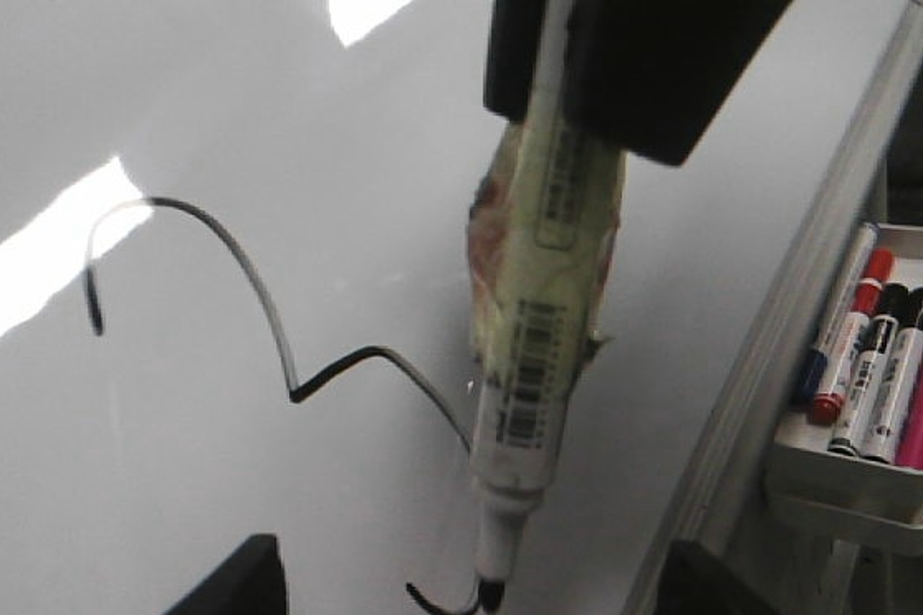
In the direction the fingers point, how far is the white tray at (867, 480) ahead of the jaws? Approximately 10.5 inches.
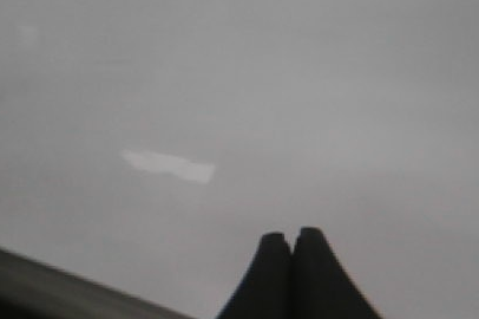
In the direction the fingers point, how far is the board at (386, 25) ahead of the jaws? Approximately 3.5 inches.
